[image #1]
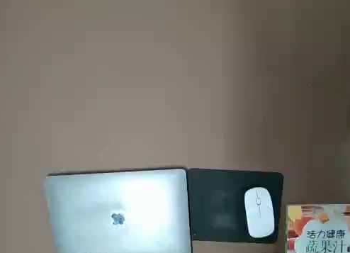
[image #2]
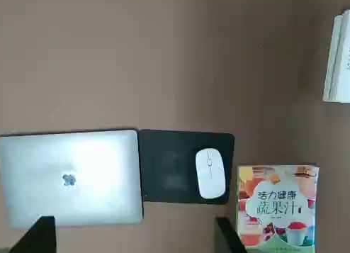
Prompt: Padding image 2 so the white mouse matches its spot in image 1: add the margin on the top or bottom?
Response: top

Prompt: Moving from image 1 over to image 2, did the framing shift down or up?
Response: down

